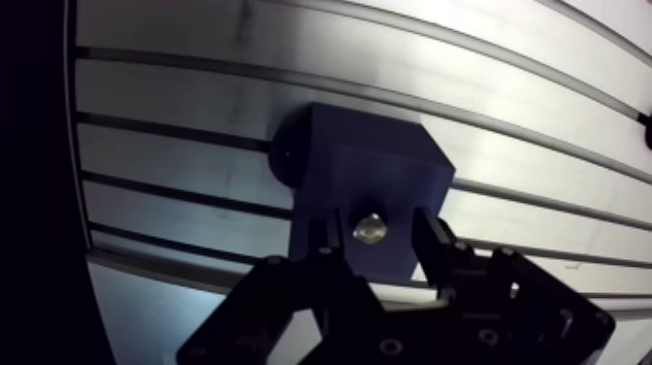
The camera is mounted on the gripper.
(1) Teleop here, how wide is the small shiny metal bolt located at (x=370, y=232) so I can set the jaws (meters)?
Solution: around 0.015 m
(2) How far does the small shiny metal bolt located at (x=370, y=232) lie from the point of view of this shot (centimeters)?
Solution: around 18.2 cm
